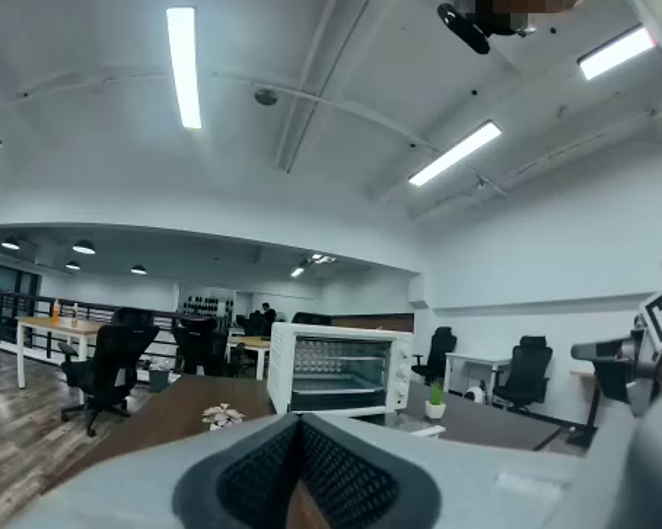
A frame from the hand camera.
<question>Which is more close to camera, the ornament at (225, 416) or the spot at pixel (174, 190)?</question>
<answer>I'd say the ornament at (225, 416).</answer>
<question>Locate any table with one point.</question>
<answer>(165, 424)</answer>
<question>Find the oven. Give the pixel, then the depth in cm.</question>
<answer>(337, 372), 77 cm</answer>
<question>What is the distance between the camera and the plant at (438, 398)?</question>
<answer>Approximately 60 cm.</answer>
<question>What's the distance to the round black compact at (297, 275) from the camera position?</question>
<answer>I can't see the round black compact here.</answer>
